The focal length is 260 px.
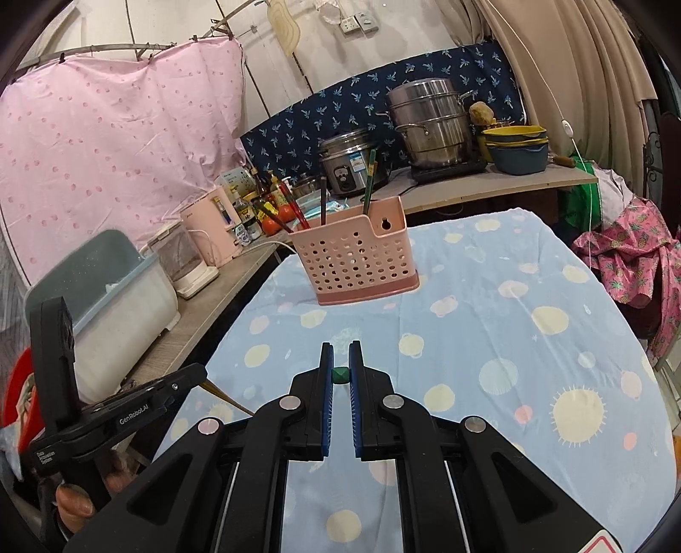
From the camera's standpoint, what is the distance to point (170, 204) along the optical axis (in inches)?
32.41

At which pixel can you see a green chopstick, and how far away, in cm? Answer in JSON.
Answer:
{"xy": [341, 374], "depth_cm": 11.4}

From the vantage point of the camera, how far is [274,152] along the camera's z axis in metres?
1.256

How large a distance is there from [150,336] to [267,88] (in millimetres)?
1364

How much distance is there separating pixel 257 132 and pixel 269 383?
4.340ft

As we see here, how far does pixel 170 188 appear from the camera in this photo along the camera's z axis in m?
0.814

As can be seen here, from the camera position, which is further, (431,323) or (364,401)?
(431,323)

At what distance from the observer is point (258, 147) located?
49.19 inches

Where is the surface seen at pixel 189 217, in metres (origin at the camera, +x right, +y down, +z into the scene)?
(-0.495, -0.222, 0.732)

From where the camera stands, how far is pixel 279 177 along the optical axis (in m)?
1.360

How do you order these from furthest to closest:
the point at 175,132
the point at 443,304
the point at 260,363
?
the point at 175,132, the point at 260,363, the point at 443,304

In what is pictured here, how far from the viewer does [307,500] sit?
0.638 feet

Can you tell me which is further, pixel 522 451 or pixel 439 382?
pixel 439 382

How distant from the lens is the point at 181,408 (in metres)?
0.363

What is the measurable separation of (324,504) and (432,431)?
212 mm

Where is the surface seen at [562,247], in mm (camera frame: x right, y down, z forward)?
(396, -70, 350)

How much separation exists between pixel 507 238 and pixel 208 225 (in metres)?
0.828

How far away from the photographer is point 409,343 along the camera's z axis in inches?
12.87
